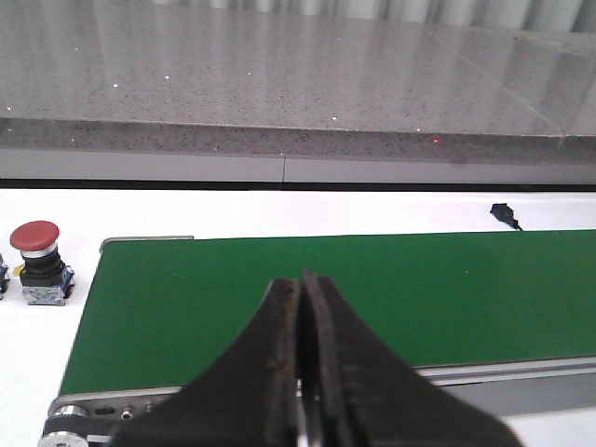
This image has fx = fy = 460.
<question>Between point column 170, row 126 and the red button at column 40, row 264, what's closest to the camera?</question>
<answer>the red button at column 40, row 264</answer>
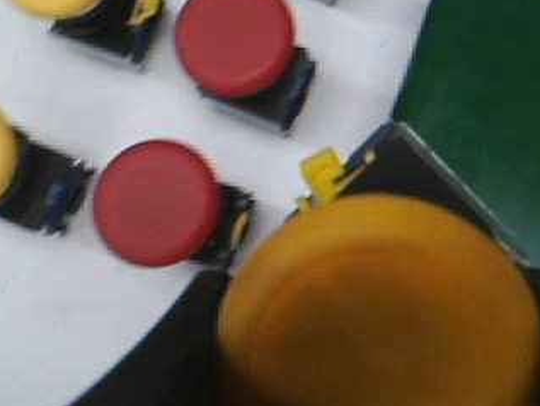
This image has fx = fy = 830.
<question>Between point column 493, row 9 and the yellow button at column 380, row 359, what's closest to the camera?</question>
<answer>the yellow button at column 380, row 359</answer>
